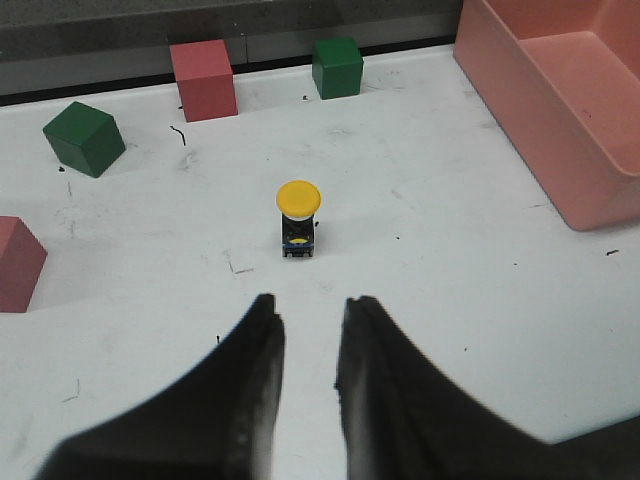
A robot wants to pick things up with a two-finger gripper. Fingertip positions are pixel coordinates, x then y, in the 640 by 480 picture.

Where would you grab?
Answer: [[63, 175], [119, 120]]

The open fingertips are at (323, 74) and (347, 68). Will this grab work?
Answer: No

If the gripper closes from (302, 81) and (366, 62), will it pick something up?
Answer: Yes

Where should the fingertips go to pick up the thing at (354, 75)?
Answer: [[307, 76], [363, 69]]

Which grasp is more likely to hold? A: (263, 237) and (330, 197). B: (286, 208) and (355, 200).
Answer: A

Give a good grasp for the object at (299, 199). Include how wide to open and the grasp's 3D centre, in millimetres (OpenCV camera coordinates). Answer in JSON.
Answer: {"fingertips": [[265, 217], [331, 219]], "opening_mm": 58, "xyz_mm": [-20, 0, 431]}

